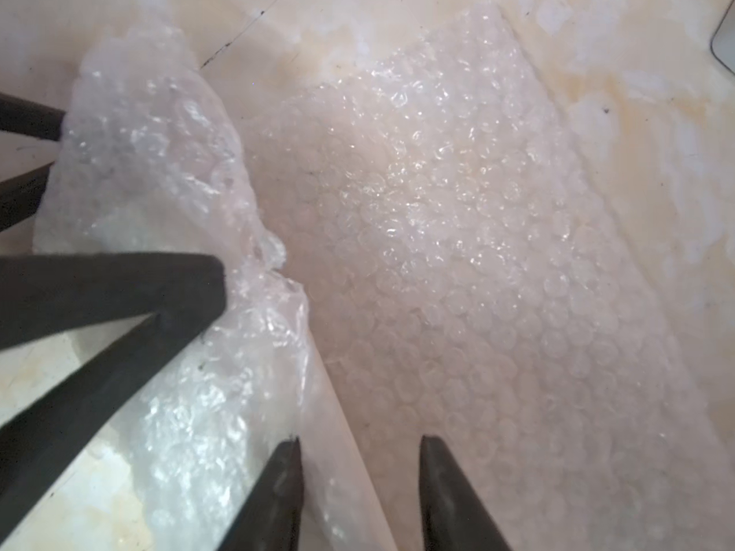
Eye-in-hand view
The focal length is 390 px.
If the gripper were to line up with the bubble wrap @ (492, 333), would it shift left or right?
Right
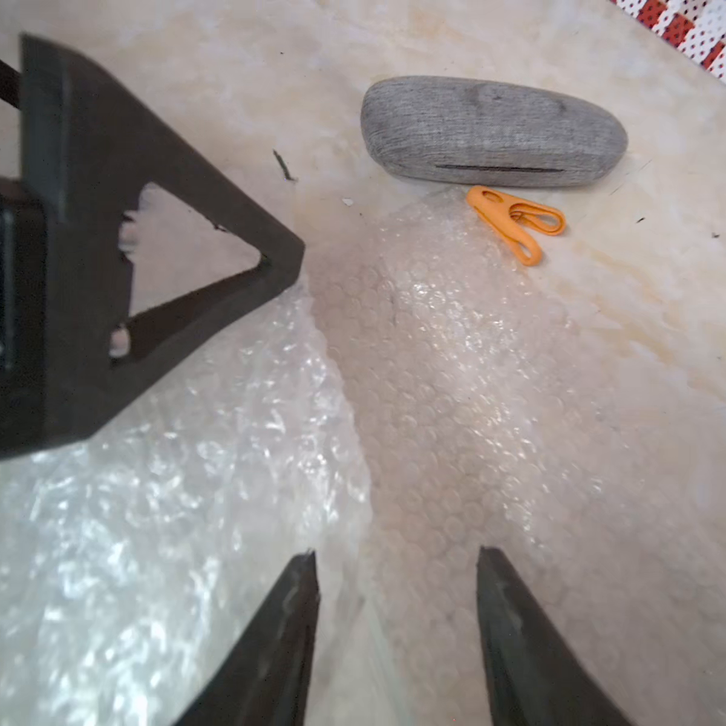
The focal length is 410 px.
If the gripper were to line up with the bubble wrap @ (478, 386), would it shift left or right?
Right
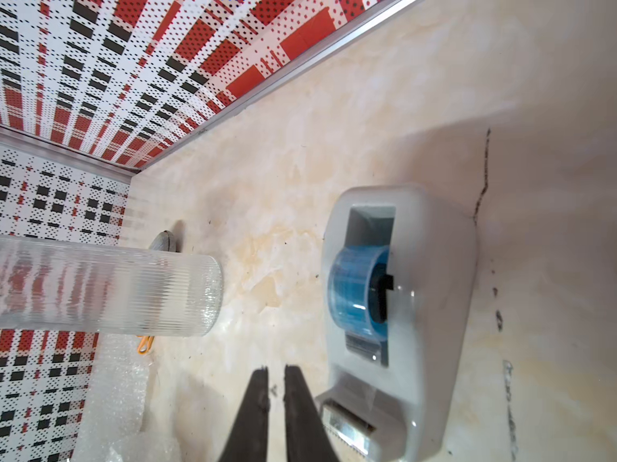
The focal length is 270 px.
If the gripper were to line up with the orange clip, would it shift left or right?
Left
